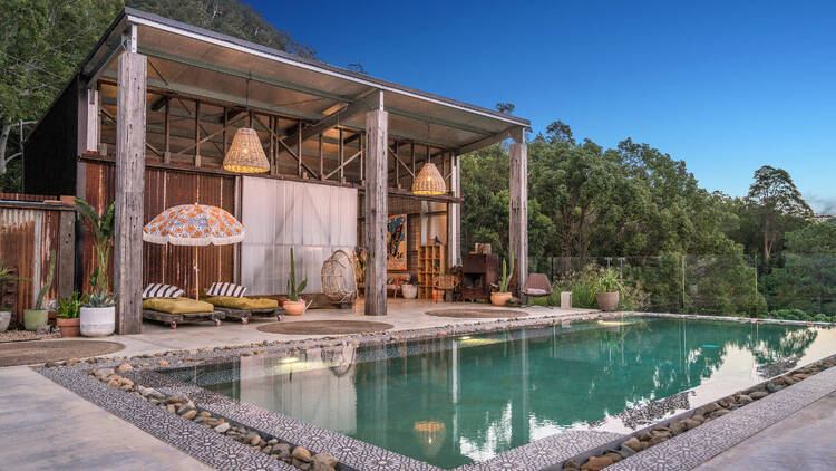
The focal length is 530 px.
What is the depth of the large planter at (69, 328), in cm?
710.5
